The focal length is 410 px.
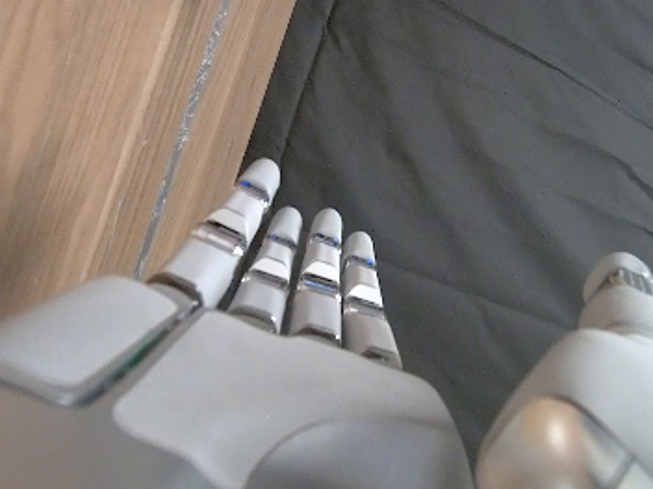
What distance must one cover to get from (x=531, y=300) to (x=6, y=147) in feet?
2.338

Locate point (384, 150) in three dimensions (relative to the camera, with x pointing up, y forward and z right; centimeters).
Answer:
(13.5, 63.2, 9.4)

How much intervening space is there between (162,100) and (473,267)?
1.750ft

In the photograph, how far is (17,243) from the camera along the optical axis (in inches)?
7.99

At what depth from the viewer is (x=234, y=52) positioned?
1.320ft

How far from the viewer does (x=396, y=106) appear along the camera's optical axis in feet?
2.060

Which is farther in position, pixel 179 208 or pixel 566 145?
pixel 566 145

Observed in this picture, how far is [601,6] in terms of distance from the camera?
660 millimetres

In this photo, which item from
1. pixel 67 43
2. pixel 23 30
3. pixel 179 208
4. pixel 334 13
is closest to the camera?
pixel 23 30

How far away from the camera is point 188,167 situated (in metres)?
0.385

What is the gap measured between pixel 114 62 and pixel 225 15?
0.155 meters

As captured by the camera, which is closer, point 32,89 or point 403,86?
point 32,89

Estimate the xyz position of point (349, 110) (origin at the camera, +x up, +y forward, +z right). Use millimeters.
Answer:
(188, 619, 38)

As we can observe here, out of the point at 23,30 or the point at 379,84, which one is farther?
the point at 379,84

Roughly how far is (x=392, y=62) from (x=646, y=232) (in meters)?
0.551

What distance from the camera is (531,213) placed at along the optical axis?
672 mm

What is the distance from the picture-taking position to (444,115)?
0.638m

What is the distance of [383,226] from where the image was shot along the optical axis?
2.108 ft

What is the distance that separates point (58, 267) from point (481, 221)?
58.5 cm

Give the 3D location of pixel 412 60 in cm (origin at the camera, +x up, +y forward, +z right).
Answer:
(26.5, 62.4, 13.6)

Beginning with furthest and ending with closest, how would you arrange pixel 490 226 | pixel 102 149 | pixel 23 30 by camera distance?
pixel 490 226, pixel 102 149, pixel 23 30

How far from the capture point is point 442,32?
0.627 metres

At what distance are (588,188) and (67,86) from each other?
0.757 meters
